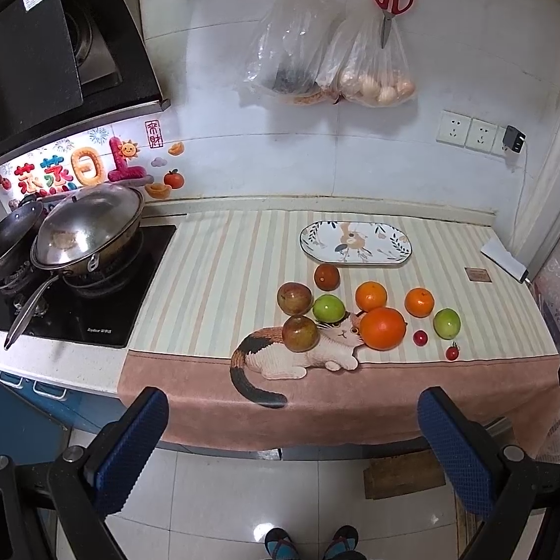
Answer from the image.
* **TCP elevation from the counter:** 14.4 inches
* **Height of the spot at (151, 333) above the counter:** 0.0 inches
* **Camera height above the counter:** 19.3 inches
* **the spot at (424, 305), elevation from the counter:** 1.4 inches
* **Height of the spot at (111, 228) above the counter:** 6.4 inches
